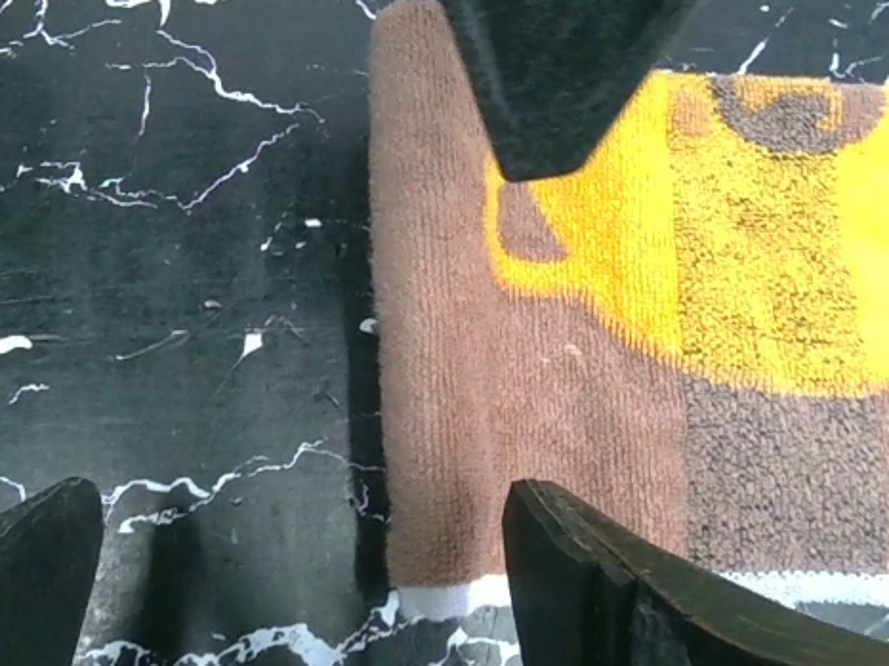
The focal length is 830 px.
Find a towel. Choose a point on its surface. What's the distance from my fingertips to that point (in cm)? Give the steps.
Where the fingertips would meet: at (300, 495), depth ≈ 14.9 cm
Towel: at (786, 329), depth ≈ 19.6 cm
Forward = object depth − fingertip depth = 19.6 − 14.9 = 4.7 cm
Right of the fingertips ≈ 11.3 cm
Down from the fingertips ≈ -3.4 cm
Distance = √(forward² + right² + down²) = √(4.7² + 11.3² + (-3.4)²) = 12.7 cm
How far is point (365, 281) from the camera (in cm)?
20.7
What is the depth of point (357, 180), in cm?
21.2
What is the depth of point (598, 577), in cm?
9.8
